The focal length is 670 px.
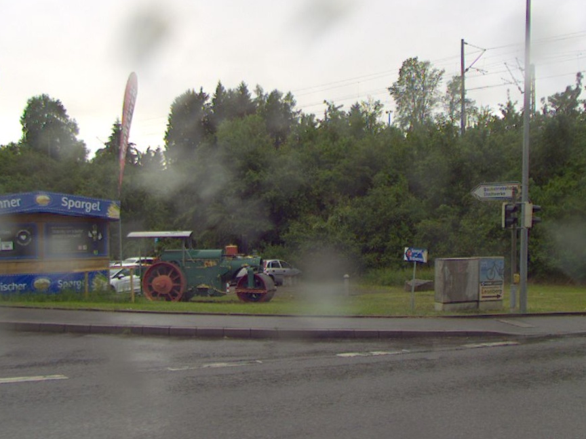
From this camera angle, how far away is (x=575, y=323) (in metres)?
15.5

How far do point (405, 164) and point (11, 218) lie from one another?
29.3 meters

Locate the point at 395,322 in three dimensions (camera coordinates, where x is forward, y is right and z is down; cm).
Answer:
(1356, 206, 201)

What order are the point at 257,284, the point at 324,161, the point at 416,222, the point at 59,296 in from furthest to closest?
1. the point at 324,161
2. the point at 416,222
3. the point at 257,284
4. the point at 59,296

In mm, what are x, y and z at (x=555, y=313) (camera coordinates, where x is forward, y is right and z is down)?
(16610, 6334, 2221)

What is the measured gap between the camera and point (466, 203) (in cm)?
3685

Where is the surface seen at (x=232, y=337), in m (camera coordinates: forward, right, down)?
(12.06, -1.12, 2.08)

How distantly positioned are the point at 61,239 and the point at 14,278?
5.46 feet

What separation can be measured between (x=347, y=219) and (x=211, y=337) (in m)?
26.9

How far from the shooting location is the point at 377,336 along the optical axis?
505 inches

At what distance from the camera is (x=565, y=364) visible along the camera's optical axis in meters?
9.56

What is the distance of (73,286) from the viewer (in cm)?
1877

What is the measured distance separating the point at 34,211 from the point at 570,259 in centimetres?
2489

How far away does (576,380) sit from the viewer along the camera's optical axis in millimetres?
8436

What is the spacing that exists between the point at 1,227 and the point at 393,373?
512 inches

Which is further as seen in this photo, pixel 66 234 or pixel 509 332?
pixel 66 234

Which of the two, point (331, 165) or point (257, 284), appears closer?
point (257, 284)

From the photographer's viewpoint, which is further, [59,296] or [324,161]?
[324,161]

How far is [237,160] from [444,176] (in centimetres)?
1395

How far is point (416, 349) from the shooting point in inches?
436

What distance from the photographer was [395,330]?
13149 millimetres

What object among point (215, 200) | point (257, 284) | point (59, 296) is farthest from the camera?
point (215, 200)

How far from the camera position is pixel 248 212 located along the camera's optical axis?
142ft
